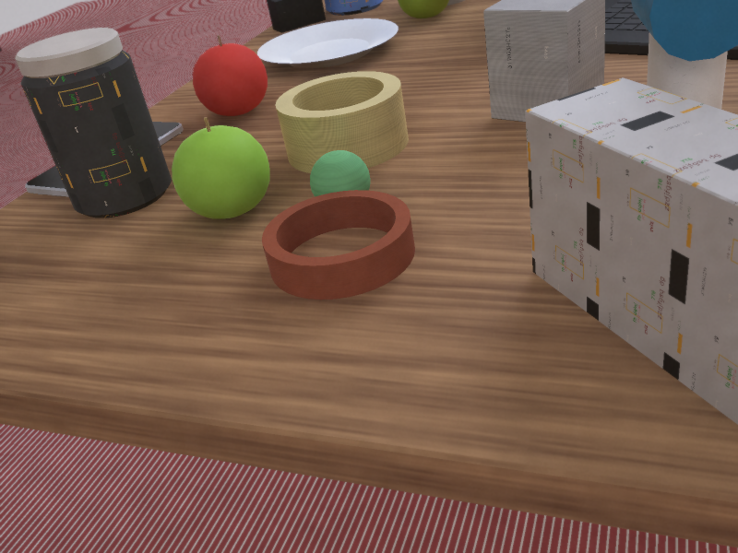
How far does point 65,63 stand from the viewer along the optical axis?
512 mm

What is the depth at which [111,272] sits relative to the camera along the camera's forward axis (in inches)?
19.82

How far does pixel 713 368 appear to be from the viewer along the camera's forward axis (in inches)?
12.00

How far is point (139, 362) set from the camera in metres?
0.409

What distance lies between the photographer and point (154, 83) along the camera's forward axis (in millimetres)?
3659

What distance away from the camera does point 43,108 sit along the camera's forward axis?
529mm

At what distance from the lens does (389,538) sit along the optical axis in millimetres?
1169

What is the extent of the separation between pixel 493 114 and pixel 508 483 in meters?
0.386

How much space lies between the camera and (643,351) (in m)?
0.347

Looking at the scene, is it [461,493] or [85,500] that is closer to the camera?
[461,493]

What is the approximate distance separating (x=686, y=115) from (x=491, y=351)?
14.3 cm

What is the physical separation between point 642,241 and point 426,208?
20.7cm

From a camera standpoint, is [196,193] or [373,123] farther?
[373,123]

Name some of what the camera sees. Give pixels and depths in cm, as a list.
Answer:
- jar (95, 122): 53.4 cm

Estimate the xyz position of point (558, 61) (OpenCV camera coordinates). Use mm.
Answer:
(145, -165, 560)

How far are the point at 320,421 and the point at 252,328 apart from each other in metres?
0.094

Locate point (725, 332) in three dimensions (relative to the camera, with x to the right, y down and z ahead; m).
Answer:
(0.142, 0.022, 0.291)

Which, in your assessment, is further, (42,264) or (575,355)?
(42,264)
